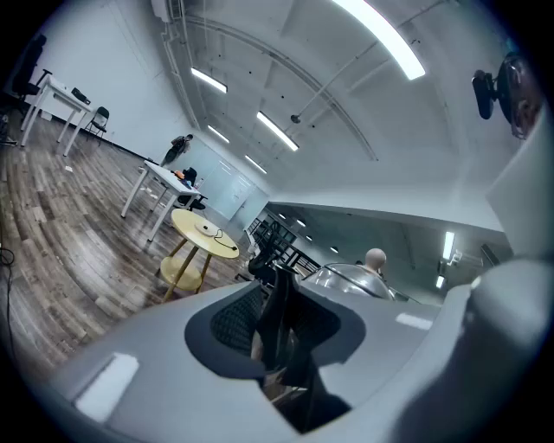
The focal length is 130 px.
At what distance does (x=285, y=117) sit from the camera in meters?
3.091

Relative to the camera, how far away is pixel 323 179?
372.5cm

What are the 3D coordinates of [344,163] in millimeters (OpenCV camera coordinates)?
(1920, -1544, 3198)

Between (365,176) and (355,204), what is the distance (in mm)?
767

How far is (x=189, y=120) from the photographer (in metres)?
4.310

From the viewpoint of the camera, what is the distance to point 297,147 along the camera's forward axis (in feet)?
8.901

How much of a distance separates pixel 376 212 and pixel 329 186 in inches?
64.74

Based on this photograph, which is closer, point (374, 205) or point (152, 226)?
point (152, 226)

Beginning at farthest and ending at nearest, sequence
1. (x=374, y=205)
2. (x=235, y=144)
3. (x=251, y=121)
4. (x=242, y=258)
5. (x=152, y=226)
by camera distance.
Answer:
(x=235, y=144)
(x=251, y=121)
(x=242, y=258)
(x=374, y=205)
(x=152, y=226)

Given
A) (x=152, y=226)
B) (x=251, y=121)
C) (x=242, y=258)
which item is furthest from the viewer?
(x=251, y=121)

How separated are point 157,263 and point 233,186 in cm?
569.3

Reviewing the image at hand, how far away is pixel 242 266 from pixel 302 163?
13.685ft

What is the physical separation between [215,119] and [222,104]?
57.09 inches

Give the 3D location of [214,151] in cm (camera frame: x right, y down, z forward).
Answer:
(-300.1, -340.2, 577.2)

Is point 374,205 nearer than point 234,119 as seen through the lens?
Yes

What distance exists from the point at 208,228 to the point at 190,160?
6.431 m

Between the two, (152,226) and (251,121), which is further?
(251,121)

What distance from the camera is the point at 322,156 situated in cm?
357.4

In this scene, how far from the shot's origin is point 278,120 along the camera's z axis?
3.378 m

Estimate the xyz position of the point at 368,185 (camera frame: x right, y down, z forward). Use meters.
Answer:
(1.823, -0.666, 2.181)

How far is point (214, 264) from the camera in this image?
1947mm

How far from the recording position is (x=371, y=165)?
7.596ft

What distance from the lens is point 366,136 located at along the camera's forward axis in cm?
200.0
